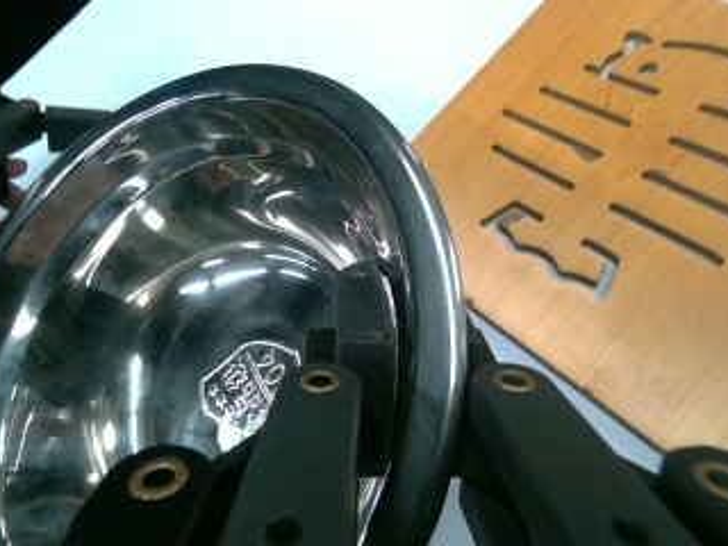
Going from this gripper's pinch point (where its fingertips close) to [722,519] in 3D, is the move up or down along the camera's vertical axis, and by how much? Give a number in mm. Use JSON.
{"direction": "down", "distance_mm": 18}

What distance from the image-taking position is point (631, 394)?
5.42 inches

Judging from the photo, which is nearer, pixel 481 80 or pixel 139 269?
pixel 139 269

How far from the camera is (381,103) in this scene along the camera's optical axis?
0.22 m

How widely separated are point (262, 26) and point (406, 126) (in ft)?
0.42

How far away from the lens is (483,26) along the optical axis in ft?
0.71

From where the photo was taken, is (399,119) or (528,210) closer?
(528,210)

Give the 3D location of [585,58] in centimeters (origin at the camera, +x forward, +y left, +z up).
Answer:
(18.9, -8.4, 8.1)

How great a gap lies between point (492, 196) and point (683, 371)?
0.261 feet

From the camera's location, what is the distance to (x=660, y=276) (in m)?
0.15

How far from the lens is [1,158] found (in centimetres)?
23.0

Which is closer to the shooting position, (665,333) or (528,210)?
(665,333)

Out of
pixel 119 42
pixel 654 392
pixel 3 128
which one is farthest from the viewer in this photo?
pixel 119 42

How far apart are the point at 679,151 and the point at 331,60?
15.8 cm

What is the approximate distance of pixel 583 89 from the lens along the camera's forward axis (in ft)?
0.60

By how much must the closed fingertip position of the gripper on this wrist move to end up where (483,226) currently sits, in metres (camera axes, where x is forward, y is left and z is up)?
(0.062, -0.037, 0.023)

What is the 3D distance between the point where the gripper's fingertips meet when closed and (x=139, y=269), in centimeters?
7.5

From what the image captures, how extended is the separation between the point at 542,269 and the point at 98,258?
134 millimetres

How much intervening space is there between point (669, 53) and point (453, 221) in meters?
0.10

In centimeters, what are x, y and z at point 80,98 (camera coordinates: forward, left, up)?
(32.0, 18.8, 11.6)

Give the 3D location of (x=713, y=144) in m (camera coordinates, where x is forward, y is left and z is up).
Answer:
(0.158, -0.110, 0.040)

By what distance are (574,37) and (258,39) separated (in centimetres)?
16.6

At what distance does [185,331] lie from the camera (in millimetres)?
139

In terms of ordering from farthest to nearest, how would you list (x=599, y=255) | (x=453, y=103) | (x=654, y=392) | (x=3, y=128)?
(x=3, y=128) → (x=453, y=103) → (x=599, y=255) → (x=654, y=392)

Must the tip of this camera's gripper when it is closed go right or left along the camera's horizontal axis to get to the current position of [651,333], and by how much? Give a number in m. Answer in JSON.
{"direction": "right", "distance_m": 0.076}

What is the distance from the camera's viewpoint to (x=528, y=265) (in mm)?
163

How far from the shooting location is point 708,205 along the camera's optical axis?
151mm
